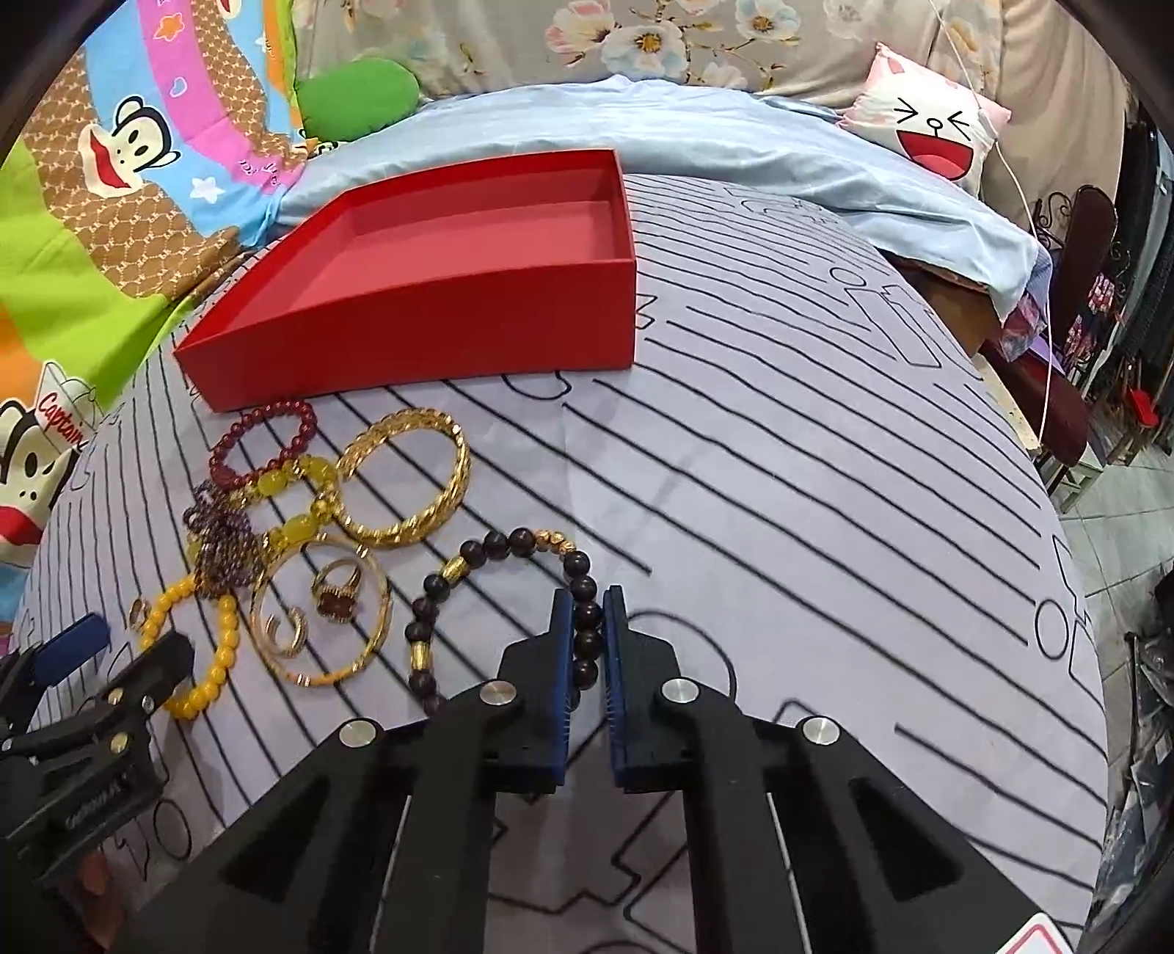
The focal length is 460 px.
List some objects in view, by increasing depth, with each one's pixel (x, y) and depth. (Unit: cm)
- gold ring: [265, 635]; 12.4 cm
- thin gold bangle: [261, 635]; 12.4 cm
- gold ring: [338, 604]; 12.5 cm
- red bead bracelet: [223, 476]; 16.5 cm
- red box: [522, 263]; 25.3 cm
- light blue blanket: [775, 144]; 42.1 cm

